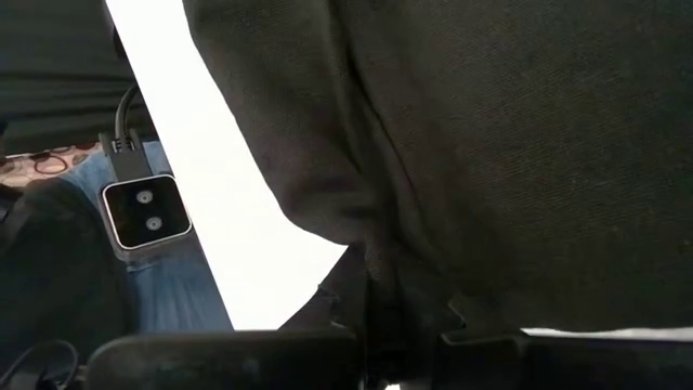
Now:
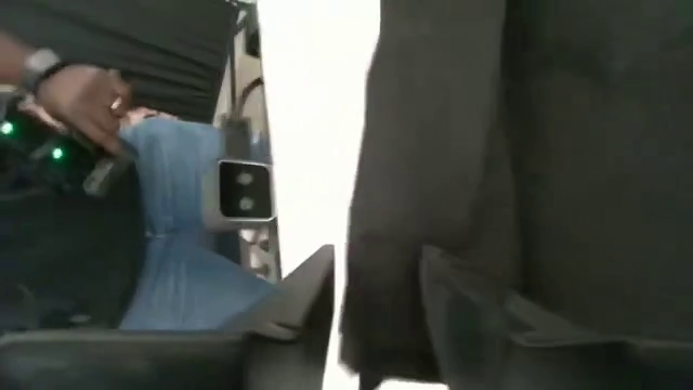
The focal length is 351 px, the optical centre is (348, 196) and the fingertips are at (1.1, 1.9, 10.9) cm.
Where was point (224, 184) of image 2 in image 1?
[128, 209]
